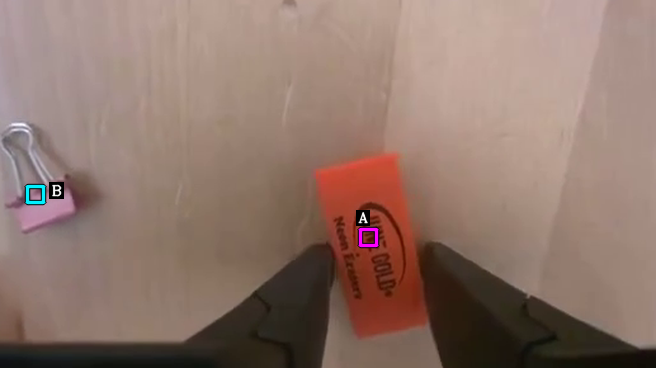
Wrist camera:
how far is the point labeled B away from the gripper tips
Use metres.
0.086 meters
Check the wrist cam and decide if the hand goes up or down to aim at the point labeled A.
up
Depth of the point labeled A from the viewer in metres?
0.096 meters
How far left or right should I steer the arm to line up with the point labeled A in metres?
left by 0.003 meters
